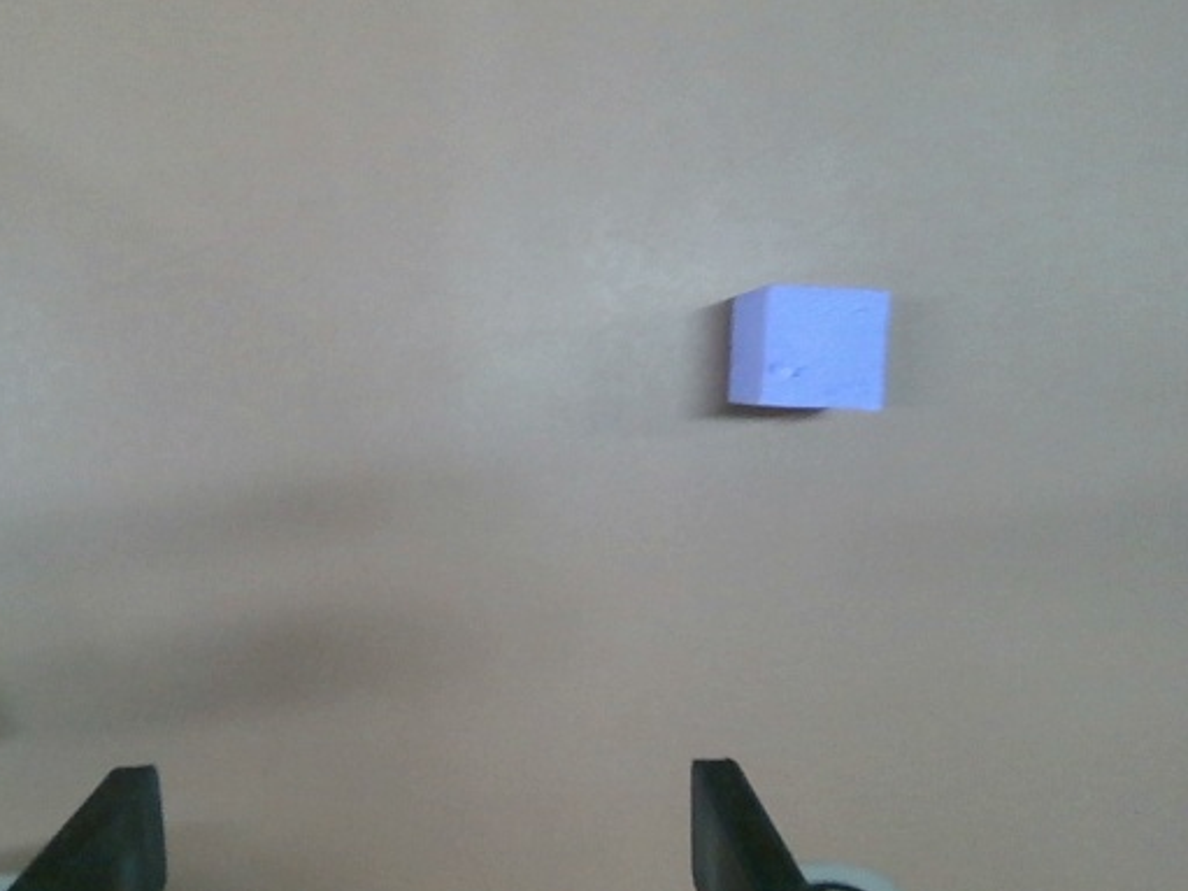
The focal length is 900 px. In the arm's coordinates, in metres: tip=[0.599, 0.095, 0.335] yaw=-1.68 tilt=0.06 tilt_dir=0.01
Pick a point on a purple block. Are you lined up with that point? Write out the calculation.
Purple block: pixel (805, 343)
Where the gripper would land: (468, 520)
Error right in the picture ≈ 0.167 m
Error up in the picture ≈ 0.094 m
Picture right, in the arm's axes = (cos(yaw), sin(yaw)) = (cos(-1.68), sin(-1.68)) = (-0.109, -0.994)
Picture up, in the arm's axes = (-sin(yaw), cos(yaw)) = (0.994, -0.109)
Move = error right * picture right + error up * picture up = 0.167 * (-0.109, -0.994) + 0.094 * (0.994, -0.109) = (0.075, -0.176) m
Goal = tip + move = (0.599, 0.095) + (0.075, -0.176) = (0.674, -0.081) m
Length of the move = sqrt(0.075^2 + (-0.176)^2) = 0.191 m
Lined up (within 0.02 m)? 0.191 >= 0.02, so no
